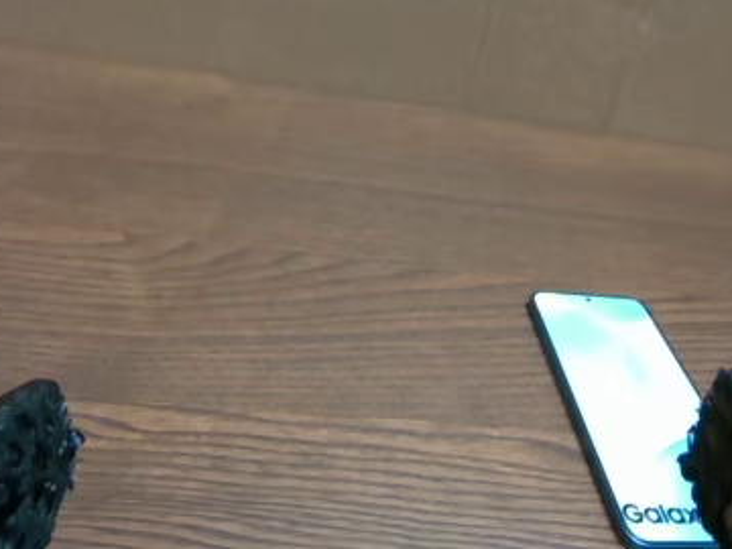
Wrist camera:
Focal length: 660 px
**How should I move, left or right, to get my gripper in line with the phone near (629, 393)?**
Right!

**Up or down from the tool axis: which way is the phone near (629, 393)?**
Move the gripper down.

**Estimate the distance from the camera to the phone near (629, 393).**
Close to 338 mm.

